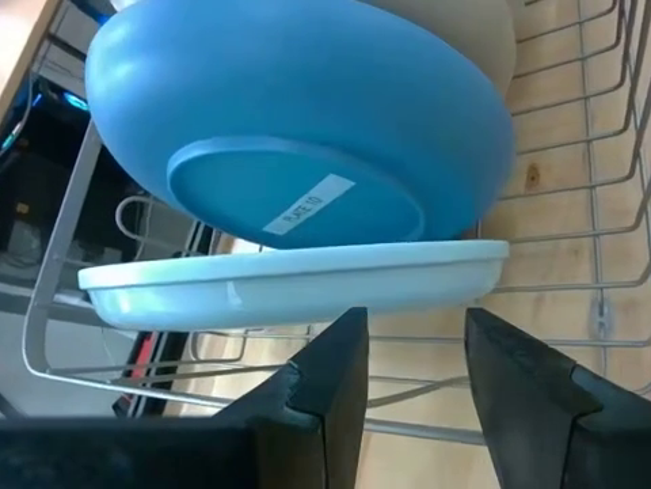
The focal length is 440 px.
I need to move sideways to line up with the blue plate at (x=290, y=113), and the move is 39 mm to the left.
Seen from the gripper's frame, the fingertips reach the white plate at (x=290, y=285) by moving 36 mm to the left, 1 mm up and 20 mm forward.
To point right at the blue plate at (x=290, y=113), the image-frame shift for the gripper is up.
